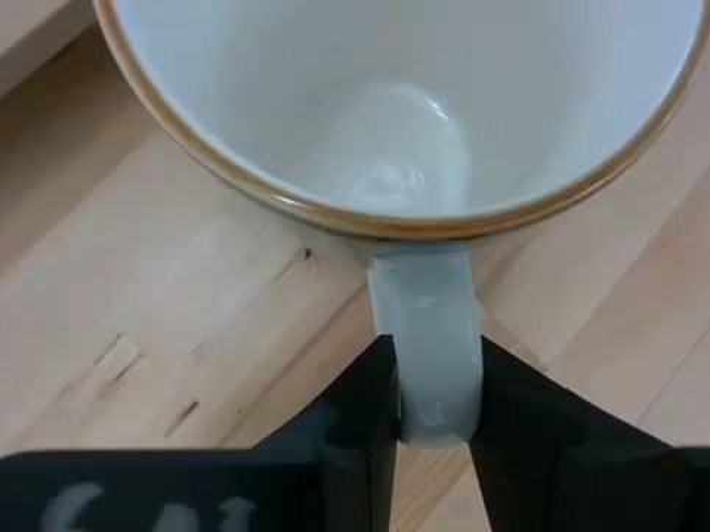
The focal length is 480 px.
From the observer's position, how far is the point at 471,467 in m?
0.184

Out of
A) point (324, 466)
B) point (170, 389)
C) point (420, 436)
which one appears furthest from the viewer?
point (170, 389)

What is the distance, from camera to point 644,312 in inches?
7.73

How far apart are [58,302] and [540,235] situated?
189 mm

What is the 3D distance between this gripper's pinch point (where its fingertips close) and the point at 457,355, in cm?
2.2

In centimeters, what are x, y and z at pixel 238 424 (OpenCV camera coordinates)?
(-4.3, 5.9, 18.0)

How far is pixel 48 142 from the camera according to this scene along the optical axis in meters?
0.185

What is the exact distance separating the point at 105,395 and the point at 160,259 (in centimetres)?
5.3

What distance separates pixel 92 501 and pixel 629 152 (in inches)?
3.36

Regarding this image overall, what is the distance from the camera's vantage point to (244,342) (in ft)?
0.601

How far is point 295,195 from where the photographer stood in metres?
0.077

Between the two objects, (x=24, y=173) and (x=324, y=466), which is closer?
(x=324, y=466)

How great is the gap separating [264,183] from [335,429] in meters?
0.039

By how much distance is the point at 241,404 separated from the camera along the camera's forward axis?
0.181m

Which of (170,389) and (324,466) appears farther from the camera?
(170,389)

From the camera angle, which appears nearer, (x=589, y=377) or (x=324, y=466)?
(x=324, y=466)

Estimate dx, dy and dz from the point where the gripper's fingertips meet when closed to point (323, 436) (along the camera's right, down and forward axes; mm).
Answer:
(-20, 2, -47)

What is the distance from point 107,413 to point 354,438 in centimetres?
15.0

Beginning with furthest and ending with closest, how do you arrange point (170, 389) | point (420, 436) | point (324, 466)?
point (170, 389) > point (420, 436) > point (324, 466)

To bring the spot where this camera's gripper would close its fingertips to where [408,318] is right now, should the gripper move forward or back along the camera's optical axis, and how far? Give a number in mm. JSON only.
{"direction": "back", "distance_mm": 18}

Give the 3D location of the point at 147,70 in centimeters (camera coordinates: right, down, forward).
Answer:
(-3.5, -3.3, 8.3)

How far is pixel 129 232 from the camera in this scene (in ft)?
0.605

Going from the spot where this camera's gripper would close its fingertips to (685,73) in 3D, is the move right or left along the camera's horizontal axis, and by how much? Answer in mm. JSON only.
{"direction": "right", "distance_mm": 41}

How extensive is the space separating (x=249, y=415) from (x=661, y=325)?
174 mm

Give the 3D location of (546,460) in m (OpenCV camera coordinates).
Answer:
(0.024, 0.025, 0.059)

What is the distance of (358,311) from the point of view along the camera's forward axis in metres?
0.187

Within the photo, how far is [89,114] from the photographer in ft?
0.616
